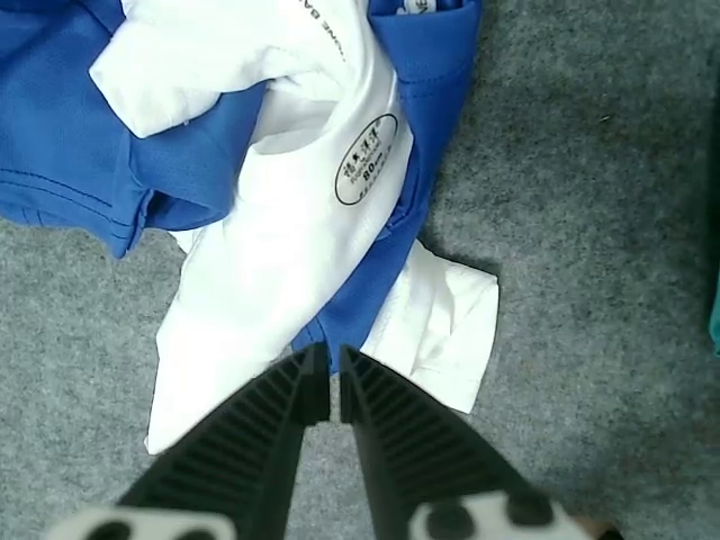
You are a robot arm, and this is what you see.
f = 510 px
closer: the rumpled blue shirt at (68,146) or the white shirt at (270,259): the white shirt
the surface at (277,352) z-depth: 194 millimeters
closer one (the surface at (216,105), the surface at (483,174)): the surface at (216,105)
the surface at (289,278) range from camera: 176 millimeters
